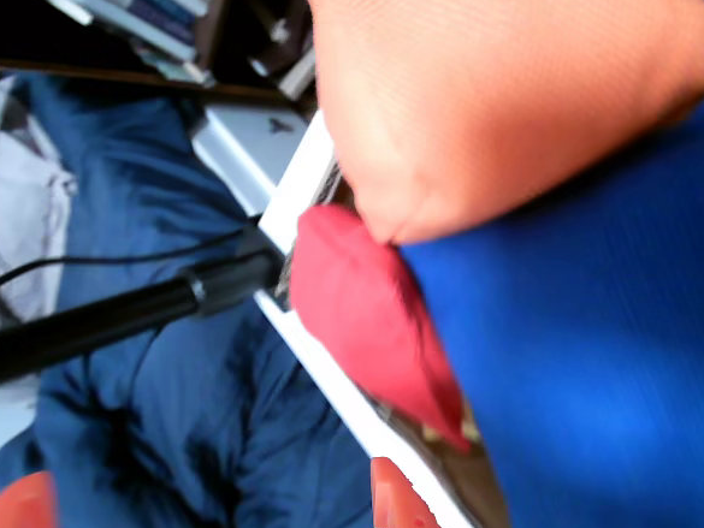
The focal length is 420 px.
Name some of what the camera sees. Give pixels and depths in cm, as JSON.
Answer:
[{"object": "orange beanbag", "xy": [494, 87], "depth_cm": 6.3}, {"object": "bag", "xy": [367, 328], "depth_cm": 10.6}]

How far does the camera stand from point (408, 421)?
163mm

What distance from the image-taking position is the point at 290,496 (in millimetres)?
416

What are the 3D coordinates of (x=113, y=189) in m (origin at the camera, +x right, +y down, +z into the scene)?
(-0.282, -0.088, 0.492)

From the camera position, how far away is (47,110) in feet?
1.74

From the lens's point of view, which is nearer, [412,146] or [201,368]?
[412,146]

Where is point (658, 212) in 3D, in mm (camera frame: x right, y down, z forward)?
(47, -8, 65)

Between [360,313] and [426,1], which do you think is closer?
[426,1]

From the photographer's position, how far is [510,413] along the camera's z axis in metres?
0.09

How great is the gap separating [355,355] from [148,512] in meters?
0.44

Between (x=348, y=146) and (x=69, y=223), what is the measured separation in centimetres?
62.7

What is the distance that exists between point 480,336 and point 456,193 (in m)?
0.04

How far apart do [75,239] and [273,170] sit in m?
0.29

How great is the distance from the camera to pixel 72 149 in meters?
0.51

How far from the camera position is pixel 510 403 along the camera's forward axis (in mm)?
90

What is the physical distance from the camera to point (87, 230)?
54.4 cm

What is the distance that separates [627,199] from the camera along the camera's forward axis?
6.8 centimetres

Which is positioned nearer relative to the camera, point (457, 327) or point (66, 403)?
point (457, 327)
